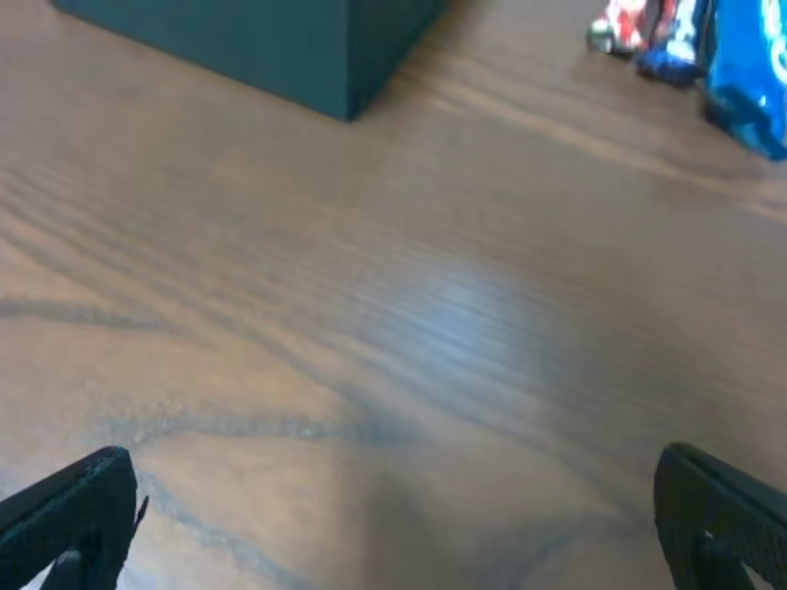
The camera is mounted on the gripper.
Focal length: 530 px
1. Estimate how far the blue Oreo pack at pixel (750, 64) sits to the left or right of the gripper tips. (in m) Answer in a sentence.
I need to move sideways to line up with the blue Oreo pack at pixel (750, 64), and the move is 0.191 metres to the right.
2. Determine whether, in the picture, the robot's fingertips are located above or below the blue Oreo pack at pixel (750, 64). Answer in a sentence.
In the picture, the robot's fingertips are below the blue Oreo pack at pixel (750, 64).
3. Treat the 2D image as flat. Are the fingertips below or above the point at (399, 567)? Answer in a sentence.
The fingertips appear above the point at (399, 567) in the 2D image.
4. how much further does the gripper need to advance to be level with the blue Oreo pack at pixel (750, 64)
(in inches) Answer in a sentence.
Along the gripper's pointing direction, the blue Oreo pack at pixel (750, 64) lies ahead of the fingertips by 9.2 inches.
